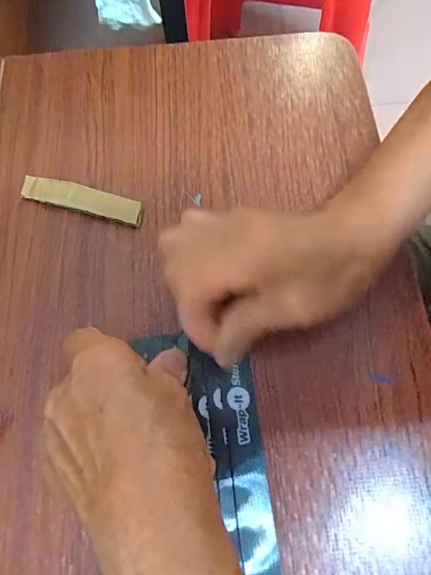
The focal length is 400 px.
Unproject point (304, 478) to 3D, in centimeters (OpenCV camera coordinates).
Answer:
(4.9, 10.6, 22.2)

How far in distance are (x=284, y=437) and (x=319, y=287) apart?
0.092m

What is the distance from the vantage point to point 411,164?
0.722 ft

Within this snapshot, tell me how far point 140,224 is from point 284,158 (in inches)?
4.57

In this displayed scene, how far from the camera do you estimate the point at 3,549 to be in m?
0.211

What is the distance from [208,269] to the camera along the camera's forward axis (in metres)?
0.191

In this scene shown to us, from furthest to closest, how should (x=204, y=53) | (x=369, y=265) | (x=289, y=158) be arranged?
(x=204, y=53), (x=289, y=158), (x=369, y=265)

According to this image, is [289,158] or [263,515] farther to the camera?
[289,158]

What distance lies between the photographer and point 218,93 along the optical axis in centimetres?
31.8

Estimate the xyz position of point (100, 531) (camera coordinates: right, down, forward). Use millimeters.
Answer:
(-40, 85, 141)

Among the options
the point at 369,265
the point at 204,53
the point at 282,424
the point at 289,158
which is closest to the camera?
the point at 369,265

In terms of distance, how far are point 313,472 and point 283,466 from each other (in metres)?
0.017

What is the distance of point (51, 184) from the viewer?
28.1 cm

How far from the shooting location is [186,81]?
325 millimetres

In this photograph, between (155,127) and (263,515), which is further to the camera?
(155,127)

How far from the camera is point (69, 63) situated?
1.061 ft

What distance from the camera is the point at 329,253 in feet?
0.625

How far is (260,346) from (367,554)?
118 mm

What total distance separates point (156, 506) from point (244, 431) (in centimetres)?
9.4

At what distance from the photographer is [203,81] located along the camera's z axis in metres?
0.322

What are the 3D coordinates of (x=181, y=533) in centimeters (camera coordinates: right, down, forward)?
(-1.1, 8.0, 13.0)

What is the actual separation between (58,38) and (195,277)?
0.519 meters

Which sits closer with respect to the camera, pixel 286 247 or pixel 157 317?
pixel 286 247
